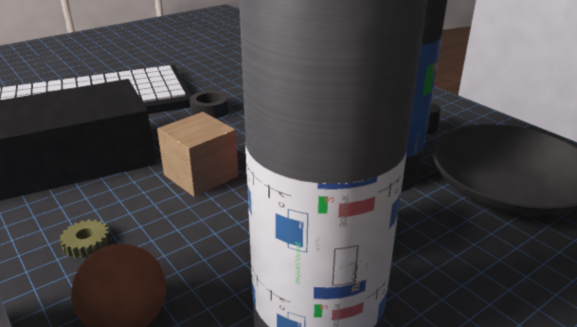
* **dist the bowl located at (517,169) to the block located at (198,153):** 33 cm
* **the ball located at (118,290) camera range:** 33 cm
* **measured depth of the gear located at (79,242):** 43 cm
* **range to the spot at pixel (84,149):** 51 cm
